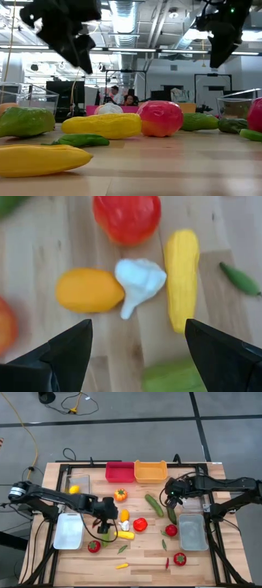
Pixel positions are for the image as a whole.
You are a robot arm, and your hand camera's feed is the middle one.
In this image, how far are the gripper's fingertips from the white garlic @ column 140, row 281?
~8.1 centimeters.
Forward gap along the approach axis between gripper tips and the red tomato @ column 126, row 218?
~10.9 centimeters.
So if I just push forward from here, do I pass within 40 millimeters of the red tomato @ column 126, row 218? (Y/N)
N.
